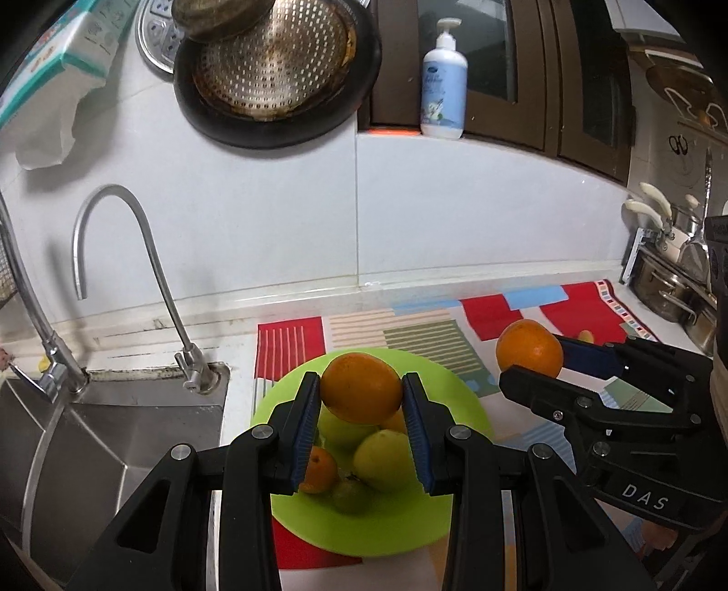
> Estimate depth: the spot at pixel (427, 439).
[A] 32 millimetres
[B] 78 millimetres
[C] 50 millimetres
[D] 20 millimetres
[B] 78 millimetres
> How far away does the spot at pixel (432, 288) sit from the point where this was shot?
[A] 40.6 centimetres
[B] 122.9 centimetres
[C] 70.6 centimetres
[A] 40.6 centimetres
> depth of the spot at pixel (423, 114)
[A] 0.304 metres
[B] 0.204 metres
[A] 0.304 metres
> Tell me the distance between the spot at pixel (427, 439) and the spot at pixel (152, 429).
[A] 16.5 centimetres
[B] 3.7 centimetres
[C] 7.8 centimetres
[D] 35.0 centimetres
[D] 35.0 centimetres
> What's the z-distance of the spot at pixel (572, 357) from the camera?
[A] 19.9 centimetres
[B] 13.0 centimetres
[B] 13.0 centimetres
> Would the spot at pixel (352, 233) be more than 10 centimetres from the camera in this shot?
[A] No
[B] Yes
[B] Yes
